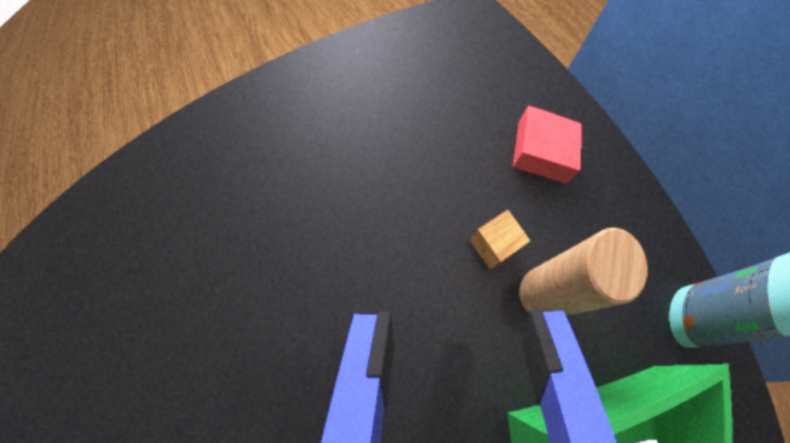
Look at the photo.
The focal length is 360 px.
end effector lateral offset to the cube located at (499, 240): 30 mm right
left or right from the gripper to the spot at pixel (270, 363): Left
the cylinder located at (588, 275) left-right relation to gripper: Right
Image vertical correction to aim the fingers at the cylinder located at (588, 275): Up
depth at the cube located at (499, 240): 211 mm
gripper nearer the bin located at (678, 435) vs the block located at (548, 146): The block
